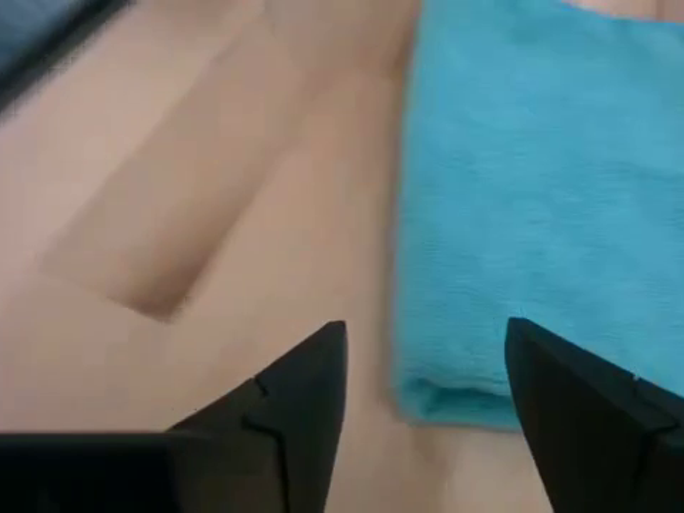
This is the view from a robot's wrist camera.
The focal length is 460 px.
distance camera to the spot at pixel [160, 33] (centimetres) = 20.1
the spot at pixel [285, 364] distance from the spot at pixel [123, 197] (centimetres) = 11.1
the spot at pixel [160, 33] distance from the spot at pixel [321, 372] (centimetres) = 18.2
the spot at pixel [557, 44] to the spot at pixel [650, 99] straight line (centimetres) = 5.0
